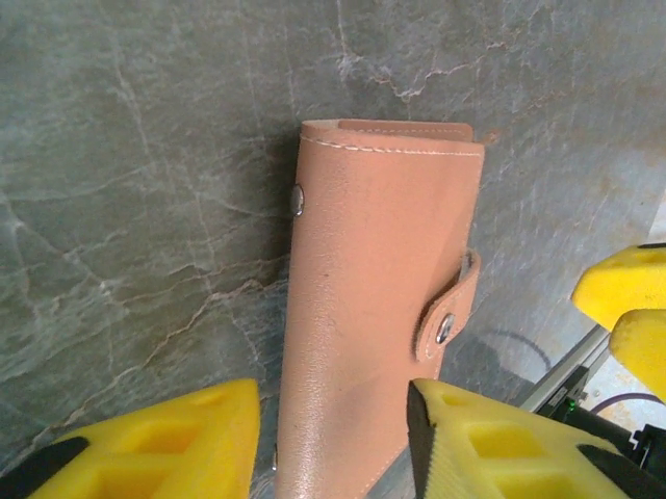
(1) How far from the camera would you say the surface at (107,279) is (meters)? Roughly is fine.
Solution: Around 0.07 meters.
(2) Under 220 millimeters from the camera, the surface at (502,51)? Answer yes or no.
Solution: Yes.
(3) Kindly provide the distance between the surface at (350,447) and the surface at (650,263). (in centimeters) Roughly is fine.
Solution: Around 13 centimeters.
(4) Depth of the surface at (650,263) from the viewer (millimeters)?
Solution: Around 153 millimeters.
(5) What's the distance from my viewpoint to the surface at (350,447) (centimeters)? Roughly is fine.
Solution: Around 11 centimeters.
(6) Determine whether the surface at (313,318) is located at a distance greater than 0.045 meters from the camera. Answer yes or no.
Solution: Yes.
